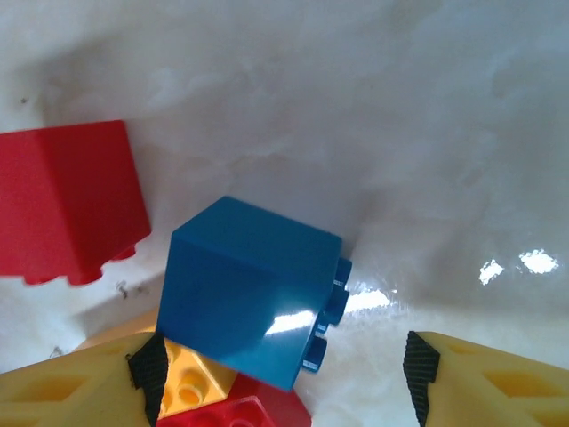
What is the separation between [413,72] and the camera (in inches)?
3.39

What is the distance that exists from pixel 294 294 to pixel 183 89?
0.217ft

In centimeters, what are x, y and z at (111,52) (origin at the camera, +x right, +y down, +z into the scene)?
(-5.1, -4.9, 10.2)

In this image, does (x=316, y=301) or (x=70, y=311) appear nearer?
(x=316, y=301)

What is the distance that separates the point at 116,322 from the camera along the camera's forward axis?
0.137 metres

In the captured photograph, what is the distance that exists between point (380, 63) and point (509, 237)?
0.188 ft

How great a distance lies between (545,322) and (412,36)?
0.284 feet

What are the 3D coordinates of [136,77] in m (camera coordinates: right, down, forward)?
(-0.044, -0.041, 0.103)

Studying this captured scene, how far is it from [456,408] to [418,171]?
0.056 meters

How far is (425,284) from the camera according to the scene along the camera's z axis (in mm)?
103

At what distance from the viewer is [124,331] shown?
12.5cm

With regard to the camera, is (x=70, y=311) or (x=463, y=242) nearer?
(x=463, y=242)

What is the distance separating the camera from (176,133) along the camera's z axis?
10.6 centimetres

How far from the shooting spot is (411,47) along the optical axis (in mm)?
84

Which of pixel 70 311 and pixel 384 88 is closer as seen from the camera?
pixel 384 88

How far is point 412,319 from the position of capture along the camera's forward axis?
108 mm

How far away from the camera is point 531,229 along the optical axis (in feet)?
0.300
